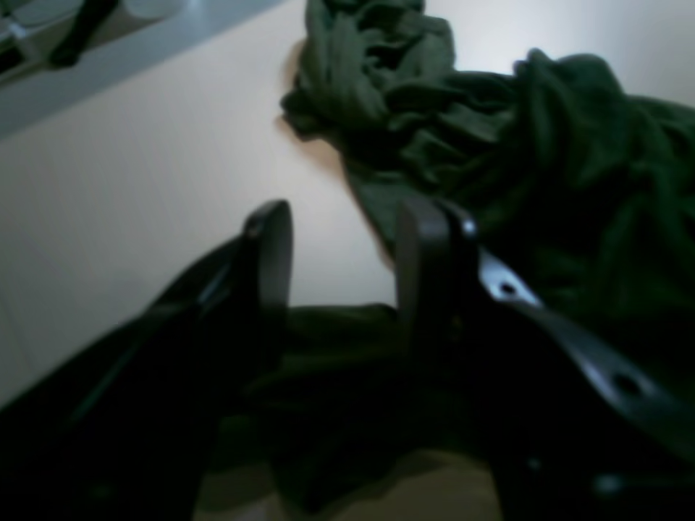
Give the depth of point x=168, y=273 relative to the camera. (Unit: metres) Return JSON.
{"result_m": 0.278}
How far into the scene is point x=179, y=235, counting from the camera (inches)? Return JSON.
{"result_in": 11.6}
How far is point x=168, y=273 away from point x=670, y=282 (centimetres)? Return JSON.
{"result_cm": 31.5}
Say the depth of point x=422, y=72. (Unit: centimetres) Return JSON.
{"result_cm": 30.2}
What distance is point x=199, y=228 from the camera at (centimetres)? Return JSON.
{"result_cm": 29.6}
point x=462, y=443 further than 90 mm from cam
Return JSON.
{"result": true}
